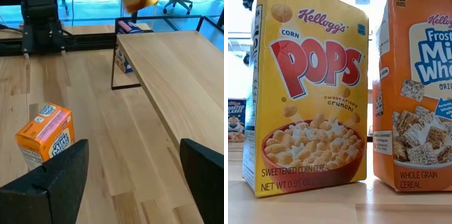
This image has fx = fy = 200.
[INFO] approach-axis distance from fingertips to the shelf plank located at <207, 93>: 20.4 centimetres.
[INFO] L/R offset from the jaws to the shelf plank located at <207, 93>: 12.8 centimetres right.
